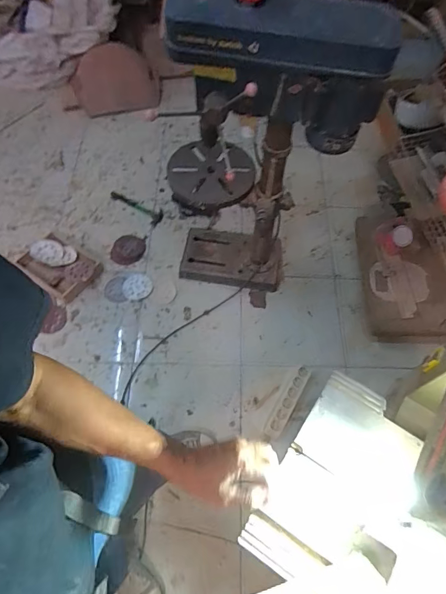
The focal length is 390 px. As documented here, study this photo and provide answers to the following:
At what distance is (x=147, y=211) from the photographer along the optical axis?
177.7 centimetres

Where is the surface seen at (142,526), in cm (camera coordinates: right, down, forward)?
(-24.5, 70.9, 117.7)

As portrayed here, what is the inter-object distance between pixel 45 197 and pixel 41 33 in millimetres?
836

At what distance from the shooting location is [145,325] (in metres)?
1.48

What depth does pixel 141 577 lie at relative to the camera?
1.07m

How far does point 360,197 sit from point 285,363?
2.892 ft

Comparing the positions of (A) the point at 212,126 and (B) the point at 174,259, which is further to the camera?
(B) the point at 174,259

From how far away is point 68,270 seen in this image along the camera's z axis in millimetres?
1534

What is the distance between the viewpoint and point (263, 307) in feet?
5.06

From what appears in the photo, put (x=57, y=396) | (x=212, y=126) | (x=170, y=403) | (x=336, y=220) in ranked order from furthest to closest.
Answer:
(x=336, y=220), (x=170, y=403), (x=212, y=126), (x=57, y=396)

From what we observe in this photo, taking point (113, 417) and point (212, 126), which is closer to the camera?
point (113, 417)

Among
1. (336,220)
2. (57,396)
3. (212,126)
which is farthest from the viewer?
(336,220)

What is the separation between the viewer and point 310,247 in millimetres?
1670

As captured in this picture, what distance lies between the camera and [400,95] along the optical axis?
185.5 centimetres

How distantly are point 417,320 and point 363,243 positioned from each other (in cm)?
37.0

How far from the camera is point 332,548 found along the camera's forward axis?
51.0 cm

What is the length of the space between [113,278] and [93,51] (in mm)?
1218

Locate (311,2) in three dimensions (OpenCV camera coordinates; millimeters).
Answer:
(175, -576, 770)

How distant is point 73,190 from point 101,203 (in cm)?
12.8

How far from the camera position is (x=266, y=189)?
3.952 feet

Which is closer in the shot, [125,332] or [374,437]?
[374,437]

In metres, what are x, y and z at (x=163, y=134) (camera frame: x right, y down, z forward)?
(-0.290, -0.802, 1.960)

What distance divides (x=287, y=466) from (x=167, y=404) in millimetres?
847
